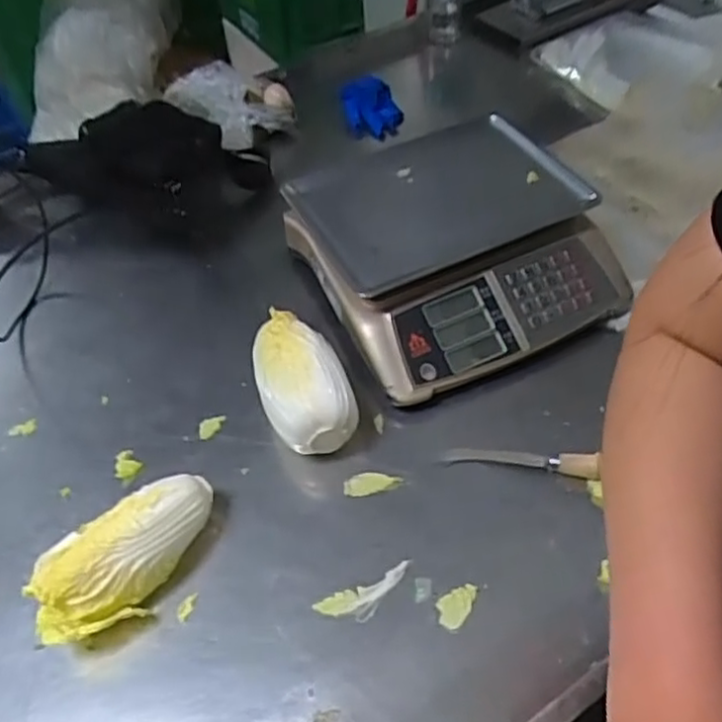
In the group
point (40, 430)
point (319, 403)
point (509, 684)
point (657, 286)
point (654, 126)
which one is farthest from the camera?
point (654, 126)

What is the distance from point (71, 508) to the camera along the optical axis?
28.60 inches

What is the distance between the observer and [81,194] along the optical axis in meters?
0.88

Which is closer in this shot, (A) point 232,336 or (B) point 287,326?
(B) point 287,326

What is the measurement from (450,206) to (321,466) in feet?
1.10

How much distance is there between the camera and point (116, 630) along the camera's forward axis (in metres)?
0.64

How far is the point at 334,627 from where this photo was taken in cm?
63.9

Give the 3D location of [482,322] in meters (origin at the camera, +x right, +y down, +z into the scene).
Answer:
(0.133, -0.042, 0.768)

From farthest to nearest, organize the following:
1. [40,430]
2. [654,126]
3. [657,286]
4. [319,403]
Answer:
[654,126]
[40,430]
[319,403]
[657,286]

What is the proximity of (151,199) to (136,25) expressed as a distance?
0.35 meters

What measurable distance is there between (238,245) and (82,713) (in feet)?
1.77

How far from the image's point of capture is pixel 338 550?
0.68 metres

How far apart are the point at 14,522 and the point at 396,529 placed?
0.39 m

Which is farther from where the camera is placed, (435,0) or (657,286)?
(435,0)

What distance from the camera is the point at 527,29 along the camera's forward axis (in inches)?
38.17

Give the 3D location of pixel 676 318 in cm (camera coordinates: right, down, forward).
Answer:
(17.8, -2.4, 39.6)

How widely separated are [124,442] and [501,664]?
45.3 cm

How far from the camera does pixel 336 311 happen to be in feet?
2.64

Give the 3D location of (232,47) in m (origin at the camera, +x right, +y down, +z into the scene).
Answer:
(-0.197, -0.482, 1.080)

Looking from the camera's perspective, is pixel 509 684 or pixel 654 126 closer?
pixel 509 684

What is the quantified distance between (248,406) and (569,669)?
41.6 cm

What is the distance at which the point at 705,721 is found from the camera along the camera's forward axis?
0.30 meters

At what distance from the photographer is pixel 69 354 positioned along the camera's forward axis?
834 millimetres
